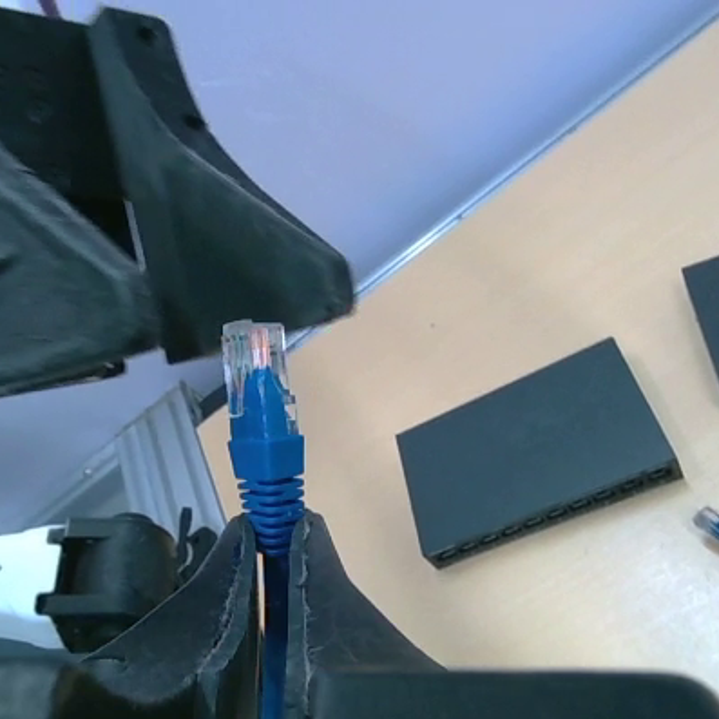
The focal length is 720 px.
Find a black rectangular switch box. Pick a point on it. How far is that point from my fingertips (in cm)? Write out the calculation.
Where the fingertips would meet: at (280, 532), depth ≈ 14.9 cm
Black rectangular switch box: at (565, 442), depth ≈ 43.3 cm
Forward = object depth − fingertip depth = 43.3 − 14.9 = 28.4 cm
Right of the fingertips ≈ 16.3 cm
Down from the fingertips ≈ -1.8 cm
Straight-line distance = √(forward² + right² + down²) = √(28.4² + 16.3² + (-1.8)²) = 32.8 cm
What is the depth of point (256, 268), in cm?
16.8
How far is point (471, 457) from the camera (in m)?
0.47
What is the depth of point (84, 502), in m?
0.74
